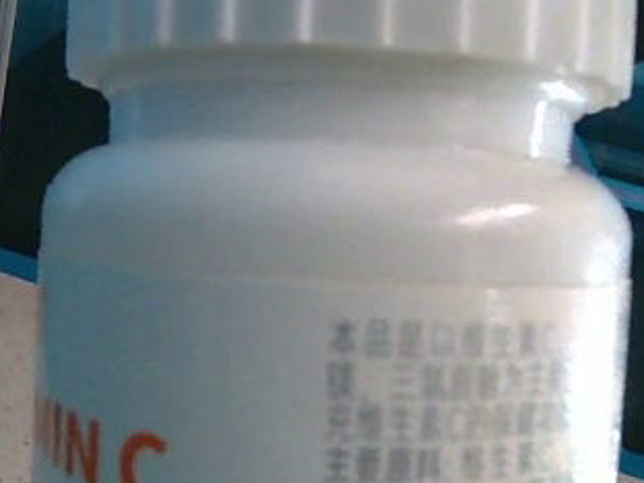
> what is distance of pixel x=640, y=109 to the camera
63.8 centimeters
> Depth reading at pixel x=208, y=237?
4.4 centimeters
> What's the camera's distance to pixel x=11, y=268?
76.4 centimeters
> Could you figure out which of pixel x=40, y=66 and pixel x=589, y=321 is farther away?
pixel x=40, y=66
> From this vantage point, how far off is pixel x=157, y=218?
4.6 centimeters
